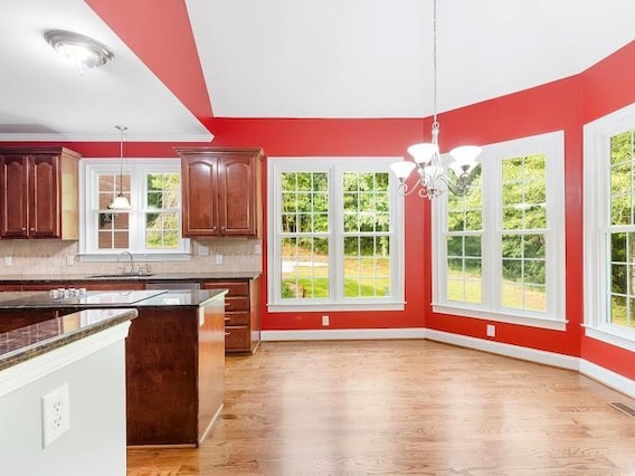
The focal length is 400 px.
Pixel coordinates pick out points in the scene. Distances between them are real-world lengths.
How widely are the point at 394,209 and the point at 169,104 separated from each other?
112 inches

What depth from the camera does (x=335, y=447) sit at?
8.08 feet

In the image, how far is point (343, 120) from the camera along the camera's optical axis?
16.6 ft

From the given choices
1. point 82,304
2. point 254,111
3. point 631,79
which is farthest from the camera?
point 254,111

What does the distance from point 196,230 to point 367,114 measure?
2522 millimetres

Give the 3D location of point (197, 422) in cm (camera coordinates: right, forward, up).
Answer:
(-74, 247, -114)

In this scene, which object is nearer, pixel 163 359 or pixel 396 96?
pixel 163 359

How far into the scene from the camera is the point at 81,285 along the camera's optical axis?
14.3ft

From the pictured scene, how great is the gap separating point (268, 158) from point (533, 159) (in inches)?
119

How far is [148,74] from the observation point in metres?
3.15

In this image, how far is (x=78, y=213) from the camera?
501 cm

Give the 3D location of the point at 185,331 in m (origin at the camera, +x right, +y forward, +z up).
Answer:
(-0.81, 2.45, -0.57)

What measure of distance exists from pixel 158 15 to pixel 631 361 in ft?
15.5

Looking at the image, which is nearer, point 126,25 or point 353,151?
point 126,25

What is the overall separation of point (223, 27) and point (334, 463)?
12.9 ft

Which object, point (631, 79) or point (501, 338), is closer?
point (631, 79)

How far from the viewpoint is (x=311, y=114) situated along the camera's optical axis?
16.4 feet

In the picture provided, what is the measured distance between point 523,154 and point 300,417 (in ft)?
11.3

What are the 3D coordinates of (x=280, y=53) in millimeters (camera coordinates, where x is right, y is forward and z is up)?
(-399, 4275, 1977)

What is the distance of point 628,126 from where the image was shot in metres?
3.31

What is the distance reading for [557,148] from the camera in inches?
156

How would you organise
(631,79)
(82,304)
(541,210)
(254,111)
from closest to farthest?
1. (82,304)
2. (631,79)
3. (541,210)
4. (254,111)

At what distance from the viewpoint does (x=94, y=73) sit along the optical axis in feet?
10.3
